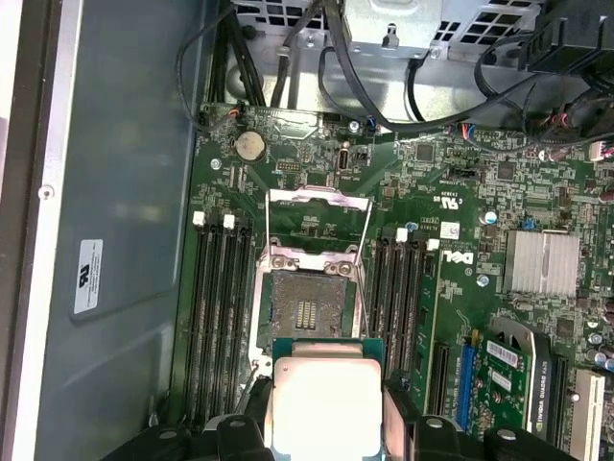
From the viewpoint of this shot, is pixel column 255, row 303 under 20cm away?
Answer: no
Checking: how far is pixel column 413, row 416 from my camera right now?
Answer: 11.7cm
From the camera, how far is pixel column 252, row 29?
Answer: 28.4cm
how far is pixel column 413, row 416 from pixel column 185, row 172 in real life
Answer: 21.1cm
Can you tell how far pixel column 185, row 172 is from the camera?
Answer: 26.2cm
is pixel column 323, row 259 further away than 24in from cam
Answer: no
